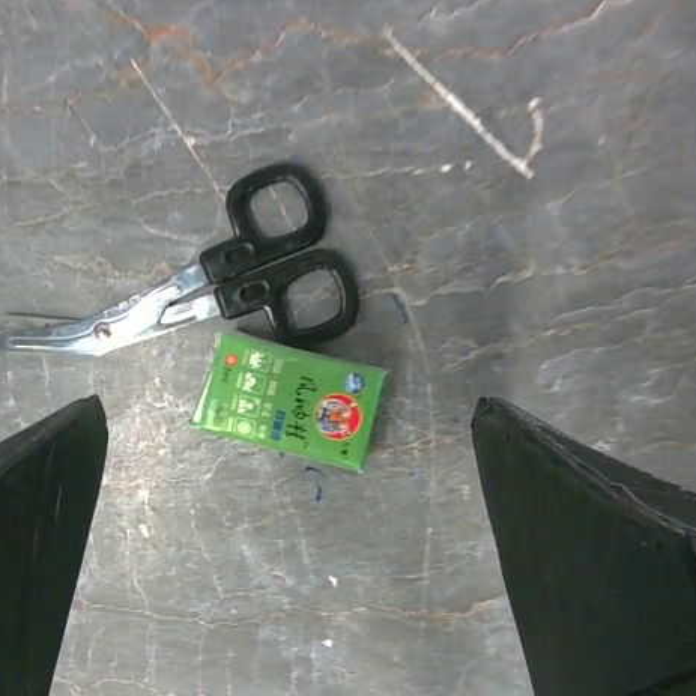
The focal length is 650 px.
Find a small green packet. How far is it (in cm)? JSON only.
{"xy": [290, 399], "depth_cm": 21.2}
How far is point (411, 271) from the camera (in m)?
0.22
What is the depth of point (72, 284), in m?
0.24
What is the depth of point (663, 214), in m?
0.21
